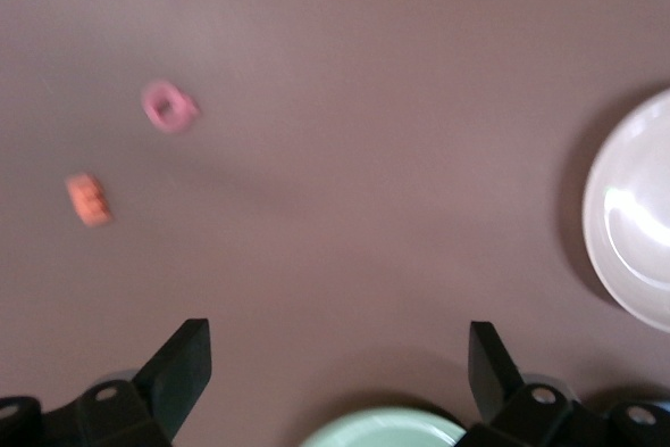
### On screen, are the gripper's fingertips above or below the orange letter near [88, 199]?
below

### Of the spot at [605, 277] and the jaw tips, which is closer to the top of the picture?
the spot at [605, 277]

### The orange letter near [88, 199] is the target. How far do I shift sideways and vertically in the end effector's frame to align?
0.219 metres to the left / 0.028 metres up

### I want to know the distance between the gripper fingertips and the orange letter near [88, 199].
around 0.295 metres

